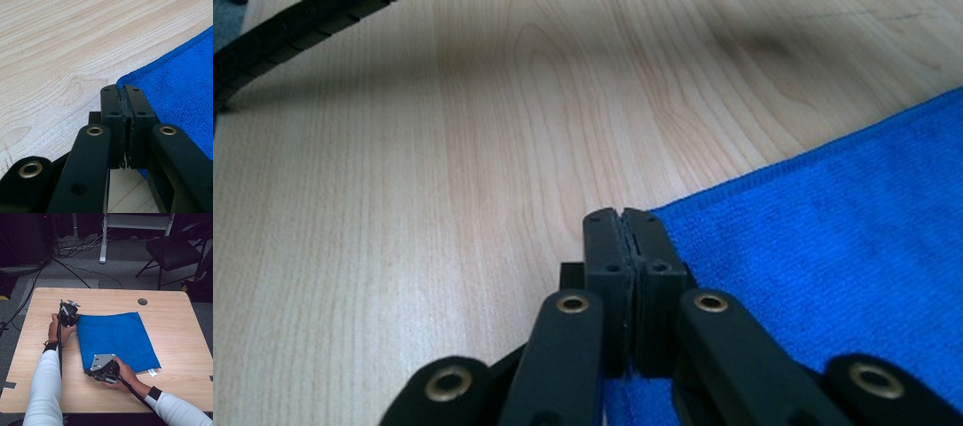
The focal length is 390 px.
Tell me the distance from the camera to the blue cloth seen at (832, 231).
149mm
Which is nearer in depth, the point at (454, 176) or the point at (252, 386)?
the point at (252, 386)
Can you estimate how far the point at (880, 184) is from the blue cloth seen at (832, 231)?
43mm
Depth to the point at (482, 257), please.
133mm
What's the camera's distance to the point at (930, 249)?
149mm
